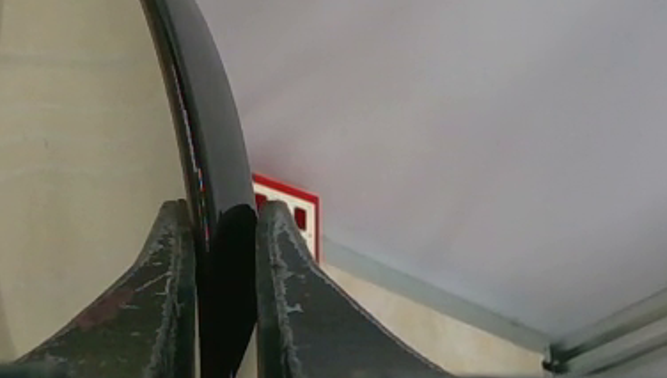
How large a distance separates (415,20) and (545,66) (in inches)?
3.14

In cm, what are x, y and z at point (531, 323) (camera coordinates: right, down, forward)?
(15.3, 10.4, 63.5)

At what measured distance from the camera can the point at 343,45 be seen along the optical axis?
1.383 feet

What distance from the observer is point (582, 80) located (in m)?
0.439

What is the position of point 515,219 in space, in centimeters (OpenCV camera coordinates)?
(12.2, 1.9, 54.1)

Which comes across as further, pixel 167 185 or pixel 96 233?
pixel 96 233

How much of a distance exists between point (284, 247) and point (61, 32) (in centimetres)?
11.6

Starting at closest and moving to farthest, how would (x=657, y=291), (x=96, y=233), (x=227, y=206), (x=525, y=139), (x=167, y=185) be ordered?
1. (x=227, y=206)
2. (x=167, y=185)
3. (x=96, y=233)
4. (x=525, y=139)
5. (x=657, y=291)

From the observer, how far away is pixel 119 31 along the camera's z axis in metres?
0.176

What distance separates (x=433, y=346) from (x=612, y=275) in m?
0.145

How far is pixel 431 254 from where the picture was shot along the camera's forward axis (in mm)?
577

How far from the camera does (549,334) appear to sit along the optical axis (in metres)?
0.644

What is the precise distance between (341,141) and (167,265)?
380 mm

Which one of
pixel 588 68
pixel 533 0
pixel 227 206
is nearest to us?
pixel 227 206

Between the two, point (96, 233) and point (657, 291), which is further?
point (657, 291)

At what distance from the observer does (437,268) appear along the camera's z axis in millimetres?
589

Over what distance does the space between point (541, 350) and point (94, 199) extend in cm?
50.7

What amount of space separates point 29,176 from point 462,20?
9.99 inches

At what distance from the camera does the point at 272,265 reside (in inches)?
4.30

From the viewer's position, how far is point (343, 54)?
427 mm

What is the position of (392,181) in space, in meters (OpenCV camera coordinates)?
(0.038, -0.006, 0.516)

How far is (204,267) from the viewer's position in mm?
113

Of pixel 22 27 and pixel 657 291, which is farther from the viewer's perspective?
pixel 657 291
